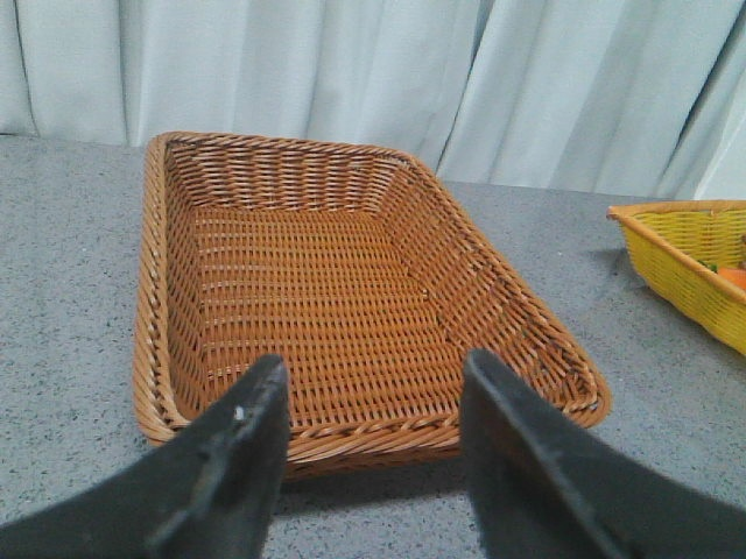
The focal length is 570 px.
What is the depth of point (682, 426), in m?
0.408
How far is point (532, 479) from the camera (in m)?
0.072
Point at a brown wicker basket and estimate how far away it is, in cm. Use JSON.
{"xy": [350, 438], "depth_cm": 24.6}
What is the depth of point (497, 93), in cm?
64.5
